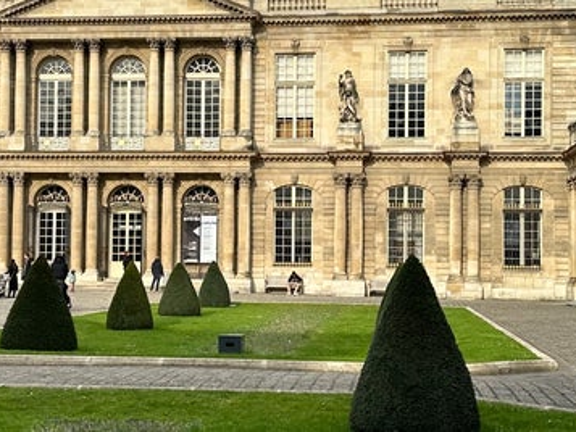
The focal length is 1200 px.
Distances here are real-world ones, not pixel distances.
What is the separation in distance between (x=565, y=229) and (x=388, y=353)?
1358 inches

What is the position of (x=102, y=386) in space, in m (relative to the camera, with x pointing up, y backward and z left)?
(-1.98, -13.86, 2.16)

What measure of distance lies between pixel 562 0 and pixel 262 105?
37.0ft

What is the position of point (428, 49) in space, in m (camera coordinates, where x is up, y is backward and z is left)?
(6.03, -43.74, -5.05)

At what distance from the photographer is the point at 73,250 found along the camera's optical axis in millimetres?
43608

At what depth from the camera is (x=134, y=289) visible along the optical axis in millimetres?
22484

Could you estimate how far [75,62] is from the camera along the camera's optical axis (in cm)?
4355

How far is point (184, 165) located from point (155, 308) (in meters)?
13.3

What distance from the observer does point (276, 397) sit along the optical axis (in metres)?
13.0

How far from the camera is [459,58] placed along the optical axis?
143 ft

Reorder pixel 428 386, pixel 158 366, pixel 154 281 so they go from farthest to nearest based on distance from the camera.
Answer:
pixel 154 281
pixel 158 366
pixel 428 386

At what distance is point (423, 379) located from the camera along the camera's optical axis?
9686mm

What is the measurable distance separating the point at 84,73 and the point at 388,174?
1170 centimetres

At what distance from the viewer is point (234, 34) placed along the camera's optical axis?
4319cm

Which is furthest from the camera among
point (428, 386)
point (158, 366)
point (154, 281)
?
point (154, 281)

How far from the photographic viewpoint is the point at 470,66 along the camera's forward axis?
1716 inches

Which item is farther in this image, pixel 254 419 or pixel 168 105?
pixel 168 105

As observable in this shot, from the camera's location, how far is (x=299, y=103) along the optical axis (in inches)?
1738

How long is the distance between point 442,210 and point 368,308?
11.6 metres

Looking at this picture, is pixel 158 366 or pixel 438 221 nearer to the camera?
pixel 158 366

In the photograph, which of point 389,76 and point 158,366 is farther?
point 389,76

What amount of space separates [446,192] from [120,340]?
2521 cm

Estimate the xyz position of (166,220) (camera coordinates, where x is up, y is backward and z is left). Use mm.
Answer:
(-147, -43492, 4401)
